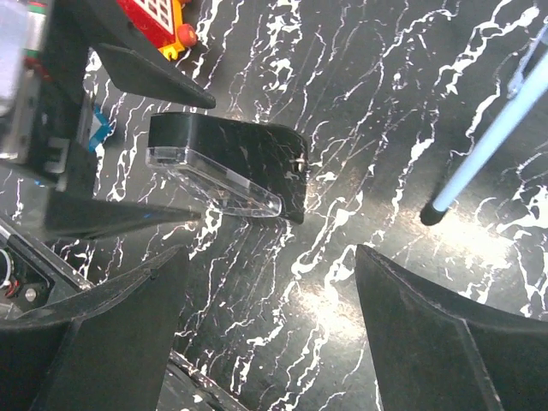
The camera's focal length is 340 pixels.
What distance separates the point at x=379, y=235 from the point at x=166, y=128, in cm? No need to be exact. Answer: 25 centimeters.
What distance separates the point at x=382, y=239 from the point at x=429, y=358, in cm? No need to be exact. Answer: 29 centimeters.
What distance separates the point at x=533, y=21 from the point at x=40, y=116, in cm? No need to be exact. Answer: 43 centimeters.
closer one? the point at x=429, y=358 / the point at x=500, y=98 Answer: The point at x=429, y=358.
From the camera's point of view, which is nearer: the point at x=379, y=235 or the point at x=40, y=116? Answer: The point at x=40, y=116.
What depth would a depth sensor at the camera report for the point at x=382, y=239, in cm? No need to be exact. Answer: 36 centimeters.
